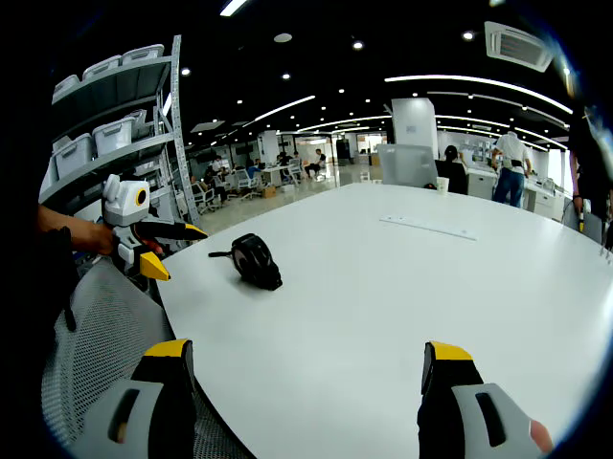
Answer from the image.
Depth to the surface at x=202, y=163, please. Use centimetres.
~480.4 centimetres
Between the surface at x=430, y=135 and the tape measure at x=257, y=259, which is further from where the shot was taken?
the surface at x=430, y=135
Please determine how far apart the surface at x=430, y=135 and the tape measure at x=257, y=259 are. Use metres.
~5.048 metres
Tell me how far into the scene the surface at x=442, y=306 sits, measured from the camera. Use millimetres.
~236 millimetres
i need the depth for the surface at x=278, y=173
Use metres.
~4.944 metres
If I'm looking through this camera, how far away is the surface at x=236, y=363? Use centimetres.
~20.5 centimetres
